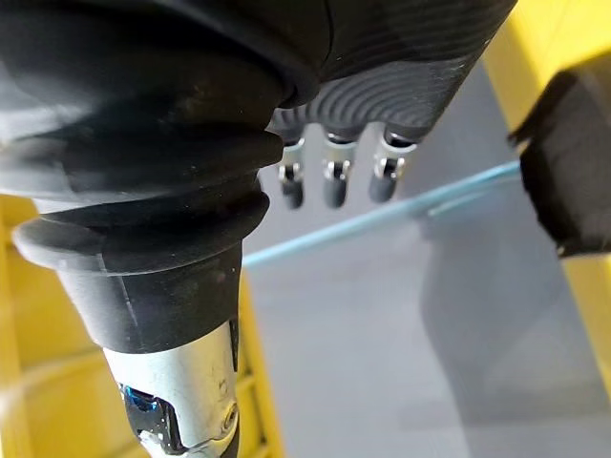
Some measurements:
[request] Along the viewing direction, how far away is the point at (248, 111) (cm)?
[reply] 6.1
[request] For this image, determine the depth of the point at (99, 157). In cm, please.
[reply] 4.8
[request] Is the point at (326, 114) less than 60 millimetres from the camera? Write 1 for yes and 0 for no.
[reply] 0
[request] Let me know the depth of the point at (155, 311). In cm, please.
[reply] 7.3
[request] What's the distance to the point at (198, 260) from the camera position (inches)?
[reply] 2.6
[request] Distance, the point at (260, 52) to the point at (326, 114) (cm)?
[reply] 4.9
